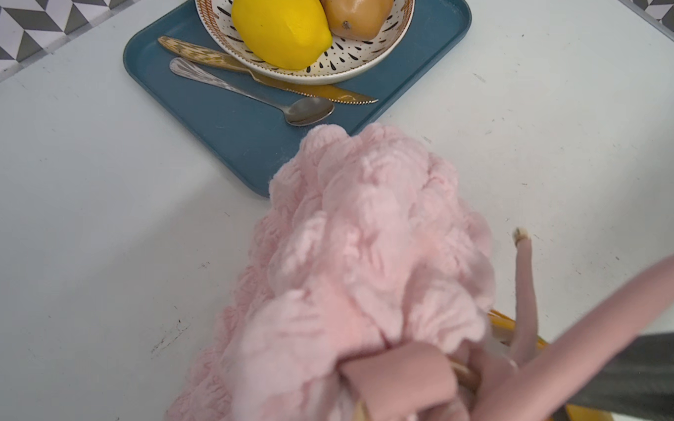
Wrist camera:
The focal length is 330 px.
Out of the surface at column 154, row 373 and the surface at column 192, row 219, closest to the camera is the surface at column 154, row 373.
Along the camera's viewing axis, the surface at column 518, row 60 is 37 centimeters out.
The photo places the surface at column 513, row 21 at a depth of 39 centimeters.
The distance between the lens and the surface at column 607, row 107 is 34 centimeters.
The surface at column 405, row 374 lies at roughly 6 centimeters from the camera.
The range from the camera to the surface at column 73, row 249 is 30 centimeters.
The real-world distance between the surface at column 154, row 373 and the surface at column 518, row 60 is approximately 45 centimeters.
